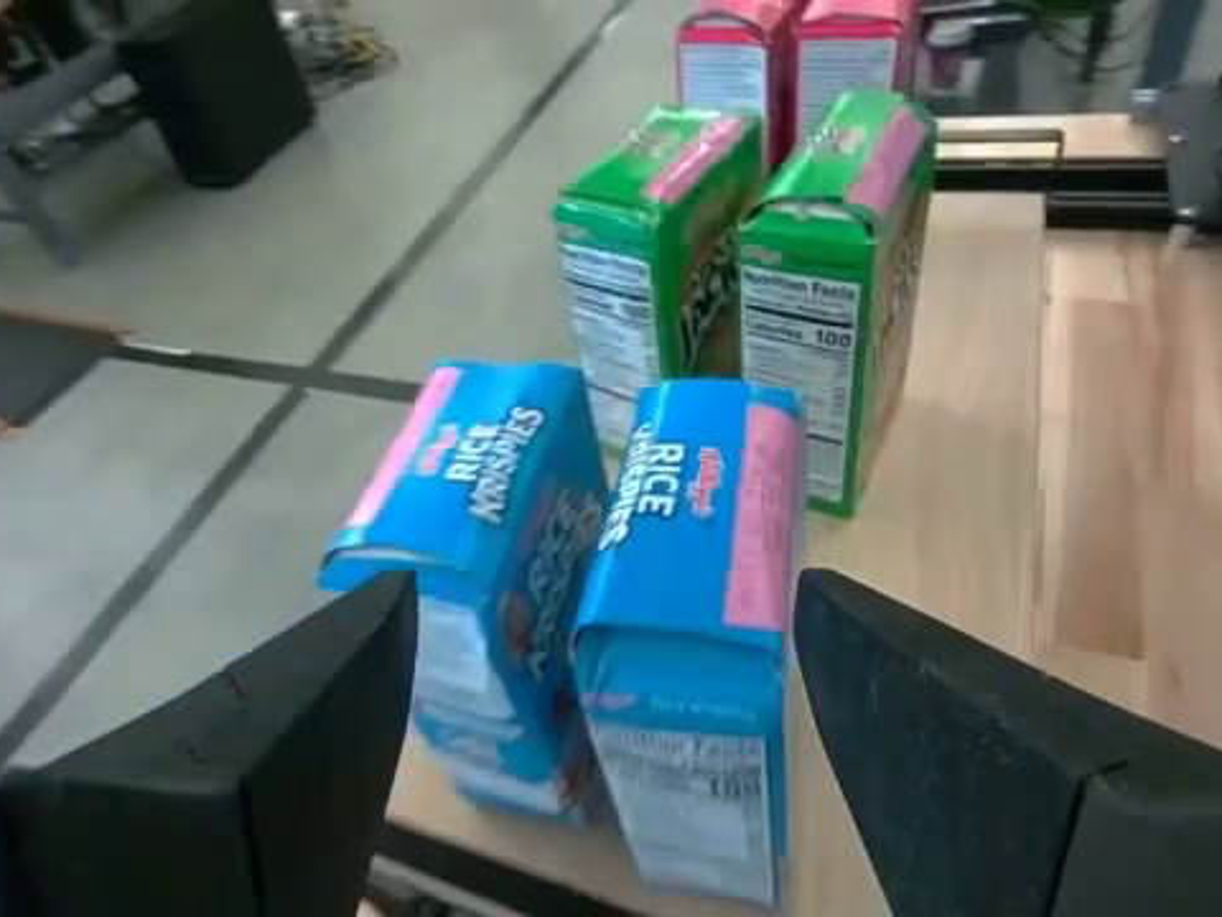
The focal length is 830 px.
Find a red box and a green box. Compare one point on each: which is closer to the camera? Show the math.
Red box: pixel (737, 67), depth ≈ 33.8 cm
Green box: pixel (647, 215), depth ≈ 25.3 cm
Comparison: 25.3 < 33.8
Closer: green box
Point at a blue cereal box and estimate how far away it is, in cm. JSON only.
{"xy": [477, 513], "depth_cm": 17.1}
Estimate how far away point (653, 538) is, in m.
0.154
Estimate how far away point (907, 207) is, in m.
0.252
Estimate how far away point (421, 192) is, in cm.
290.2
